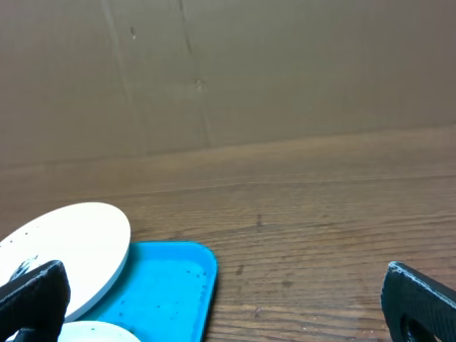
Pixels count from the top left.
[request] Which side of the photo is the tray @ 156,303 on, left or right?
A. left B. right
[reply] A. left
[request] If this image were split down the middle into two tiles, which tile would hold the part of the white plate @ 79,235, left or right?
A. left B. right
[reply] A. left
